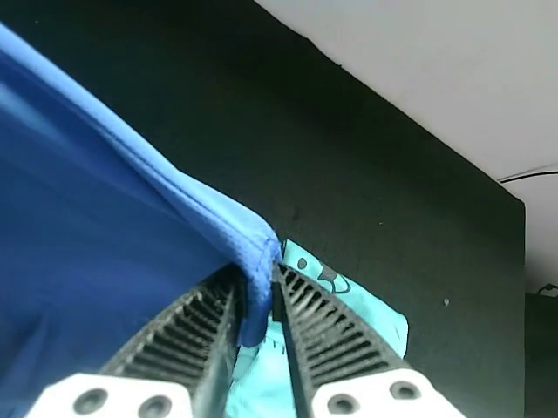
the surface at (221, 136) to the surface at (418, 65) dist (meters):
0.283
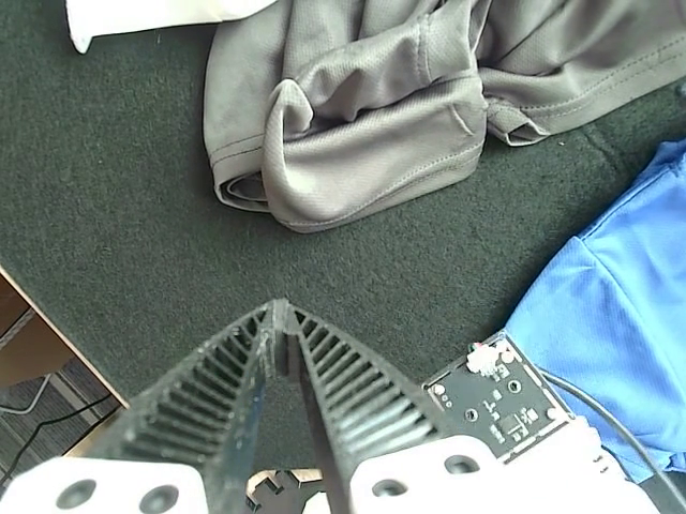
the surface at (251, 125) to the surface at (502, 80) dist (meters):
0.118
